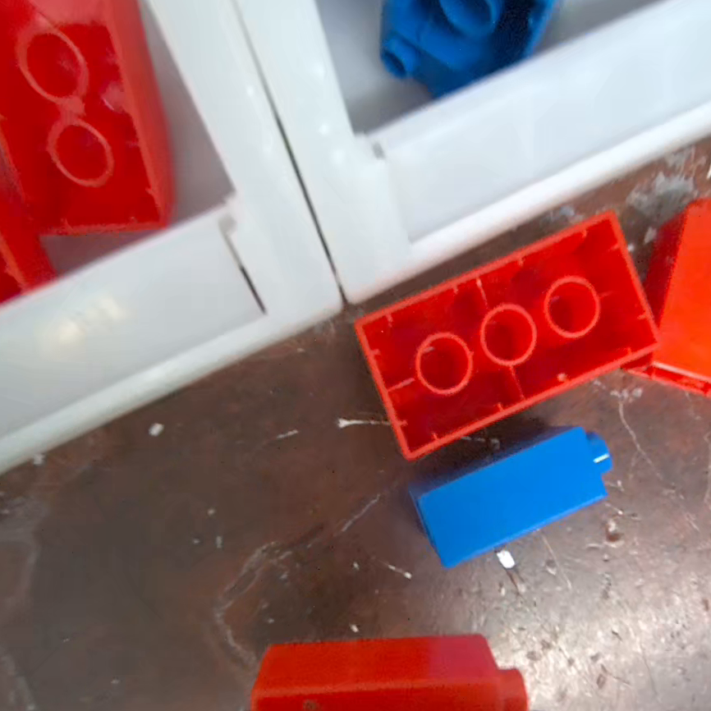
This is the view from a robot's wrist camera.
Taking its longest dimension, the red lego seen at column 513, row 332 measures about 6cm.
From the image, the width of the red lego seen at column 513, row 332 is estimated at 3cm.
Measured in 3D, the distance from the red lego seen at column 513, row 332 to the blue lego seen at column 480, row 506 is 4cm.
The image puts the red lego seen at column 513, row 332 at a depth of 13cm.
